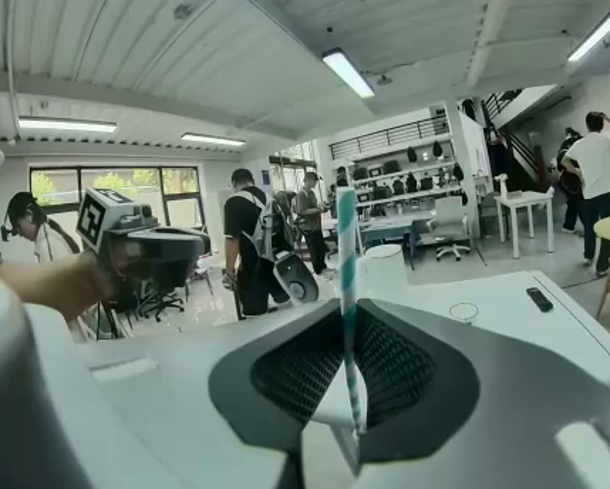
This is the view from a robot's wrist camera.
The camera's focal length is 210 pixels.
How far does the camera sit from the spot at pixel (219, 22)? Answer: About 118.6 centimeters.
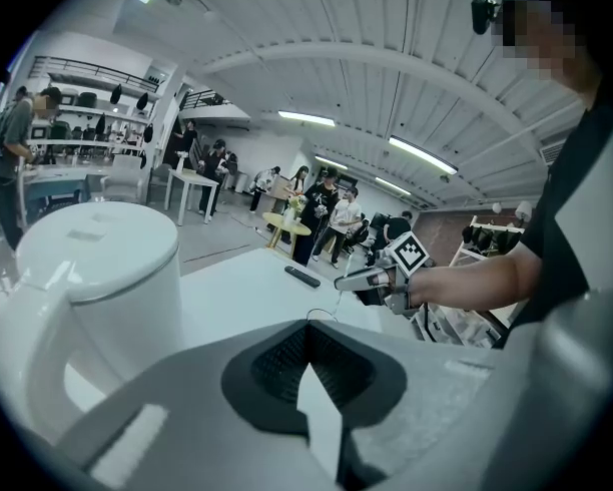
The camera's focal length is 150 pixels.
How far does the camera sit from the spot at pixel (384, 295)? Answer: About 30.5 centimeters.
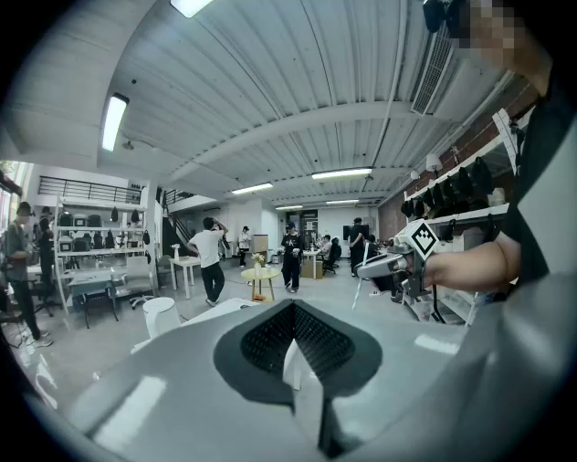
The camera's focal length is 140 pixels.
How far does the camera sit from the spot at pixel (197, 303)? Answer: About 215.7 centimeters.
